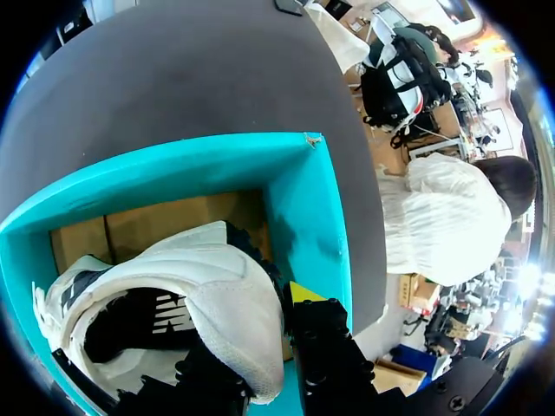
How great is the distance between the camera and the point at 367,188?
30.5 centimetres

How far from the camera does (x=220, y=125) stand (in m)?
0.219

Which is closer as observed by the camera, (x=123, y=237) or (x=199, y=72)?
(x=123, y=237)

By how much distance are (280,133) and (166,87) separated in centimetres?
23.5

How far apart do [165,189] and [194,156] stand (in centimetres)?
7.2

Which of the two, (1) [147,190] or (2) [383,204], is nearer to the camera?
(1) [147,190]

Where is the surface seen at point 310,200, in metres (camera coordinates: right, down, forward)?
(0.024, -0.008, 0.125)

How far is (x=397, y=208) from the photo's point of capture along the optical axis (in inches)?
19.22

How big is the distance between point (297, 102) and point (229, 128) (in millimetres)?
126

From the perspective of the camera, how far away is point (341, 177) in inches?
11.15

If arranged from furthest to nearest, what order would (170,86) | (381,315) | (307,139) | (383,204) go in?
(383,204) → (381,315) → (170,86) → (307,139)

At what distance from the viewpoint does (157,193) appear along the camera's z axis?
141 millimetres

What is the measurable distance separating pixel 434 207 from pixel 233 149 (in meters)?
0.523

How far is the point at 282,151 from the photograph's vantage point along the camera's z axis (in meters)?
0.106

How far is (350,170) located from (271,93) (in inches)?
7.24

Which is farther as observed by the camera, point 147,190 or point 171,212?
point 171,212

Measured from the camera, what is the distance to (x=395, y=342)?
1573 mm

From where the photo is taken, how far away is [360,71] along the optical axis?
1319 millimetres

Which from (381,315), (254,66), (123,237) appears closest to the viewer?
(123,237)

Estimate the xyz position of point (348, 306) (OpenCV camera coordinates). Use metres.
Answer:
(0.050, 0.065, 0.108)

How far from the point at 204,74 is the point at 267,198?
0.730 ft

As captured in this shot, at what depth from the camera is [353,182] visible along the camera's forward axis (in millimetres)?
293

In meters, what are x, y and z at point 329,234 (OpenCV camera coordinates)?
(0.035, 0.014, 0.113)
